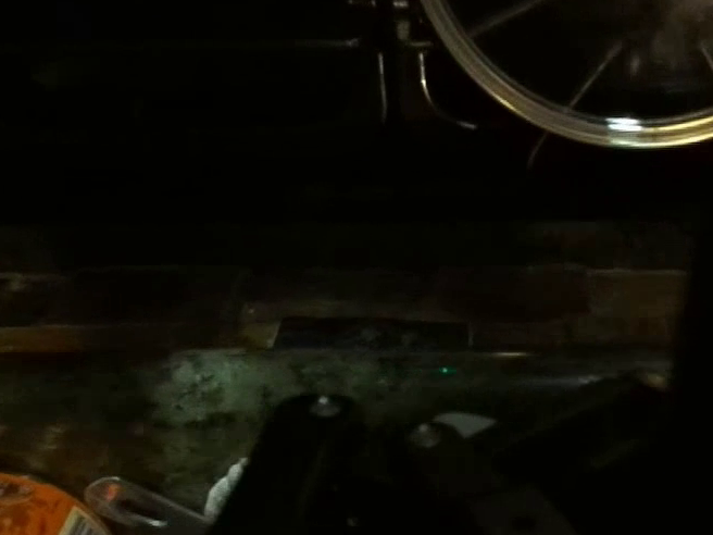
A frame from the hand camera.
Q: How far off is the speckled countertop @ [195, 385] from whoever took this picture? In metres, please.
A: 0.305 metres.
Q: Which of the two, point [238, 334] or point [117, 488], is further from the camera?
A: Point [238, 334].
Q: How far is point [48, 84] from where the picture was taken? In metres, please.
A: 0.383 metres.
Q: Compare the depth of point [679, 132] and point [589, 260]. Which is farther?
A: Point [589, 260].
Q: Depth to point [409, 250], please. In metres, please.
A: 0.451 metres.
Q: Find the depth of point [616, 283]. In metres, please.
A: 0.427 metres.
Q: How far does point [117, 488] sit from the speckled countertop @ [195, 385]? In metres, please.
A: 0.049 metres.
